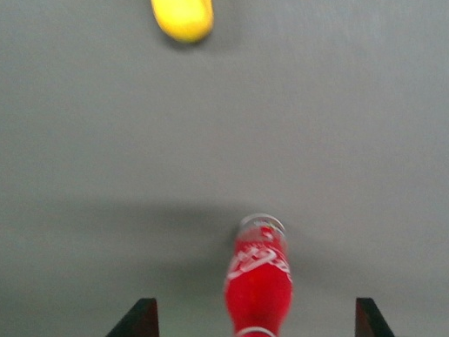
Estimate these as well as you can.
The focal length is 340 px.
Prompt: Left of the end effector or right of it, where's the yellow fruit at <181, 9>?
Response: Left, that's it.

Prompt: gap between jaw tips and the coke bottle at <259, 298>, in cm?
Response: I estimate 4.7 centimetres.

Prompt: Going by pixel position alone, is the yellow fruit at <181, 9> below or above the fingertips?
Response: The yellow fruit at <181, 9> appears above the fingertips in the image.

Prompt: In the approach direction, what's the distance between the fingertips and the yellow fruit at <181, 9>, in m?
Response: 0.127 metres ahead.

